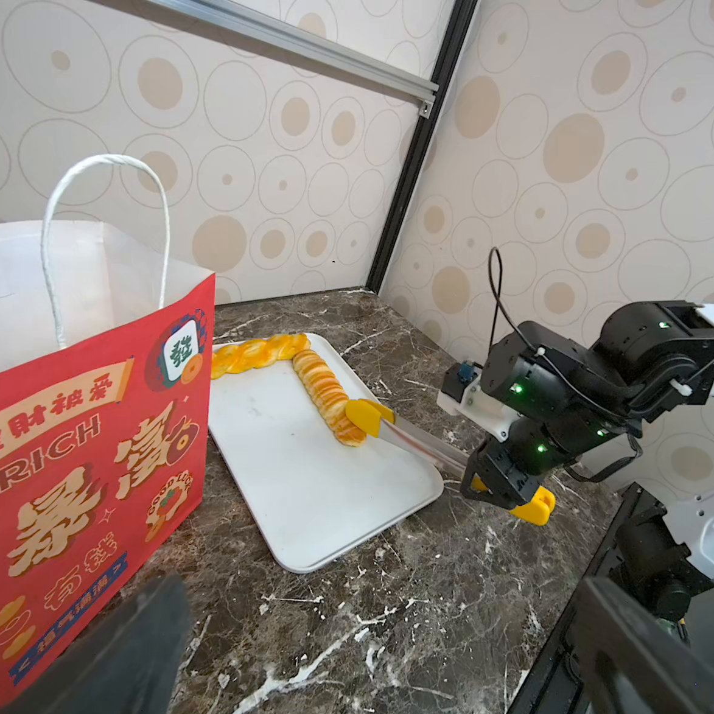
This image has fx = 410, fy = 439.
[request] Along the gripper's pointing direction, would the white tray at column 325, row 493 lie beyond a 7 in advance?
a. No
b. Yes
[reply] b.
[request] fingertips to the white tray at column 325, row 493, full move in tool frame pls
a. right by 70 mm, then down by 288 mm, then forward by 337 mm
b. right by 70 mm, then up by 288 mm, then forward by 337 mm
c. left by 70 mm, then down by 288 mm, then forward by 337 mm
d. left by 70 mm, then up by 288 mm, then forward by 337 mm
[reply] c.
